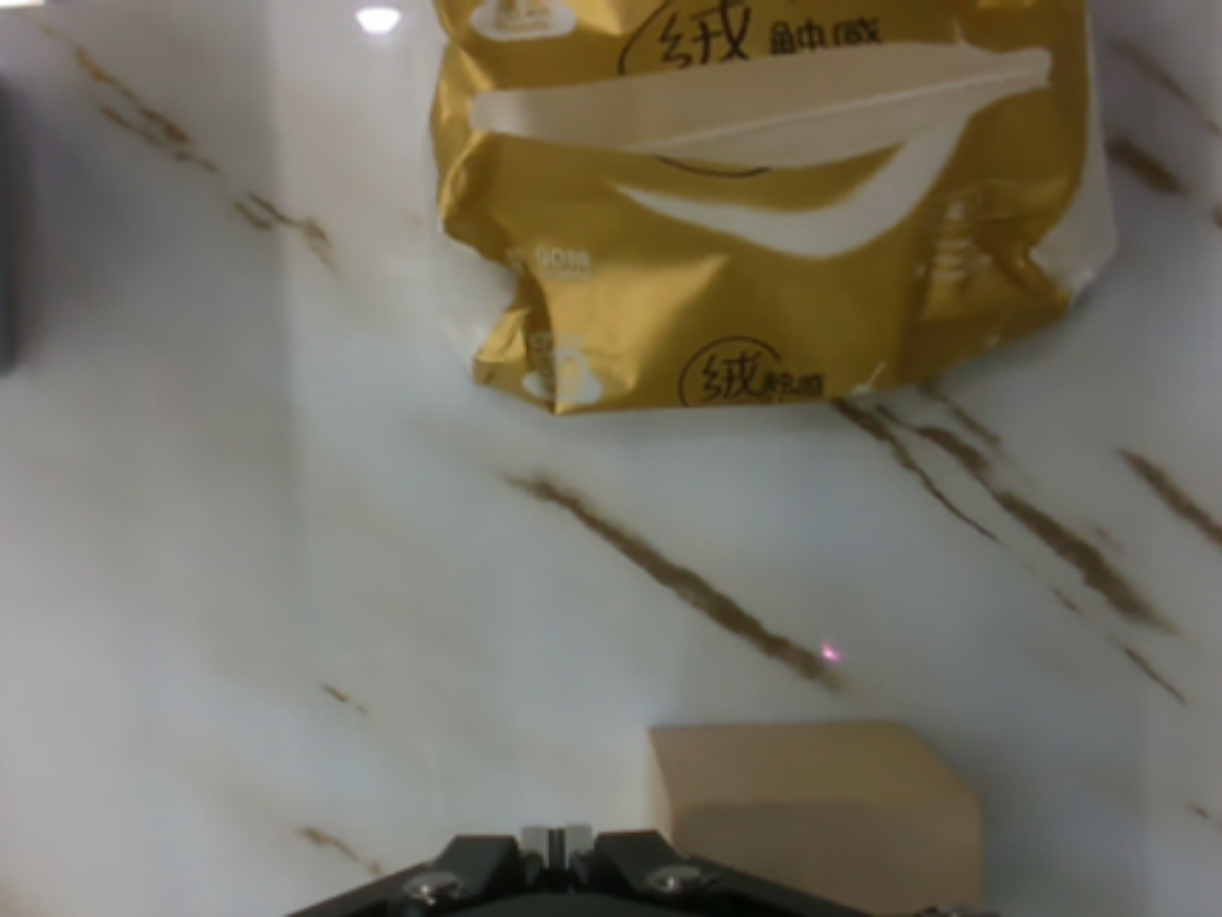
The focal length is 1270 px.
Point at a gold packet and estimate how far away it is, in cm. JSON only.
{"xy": [776, 202], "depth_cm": 23.4}
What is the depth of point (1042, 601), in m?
0.299
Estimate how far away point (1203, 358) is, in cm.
29.6
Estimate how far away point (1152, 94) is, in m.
0.291
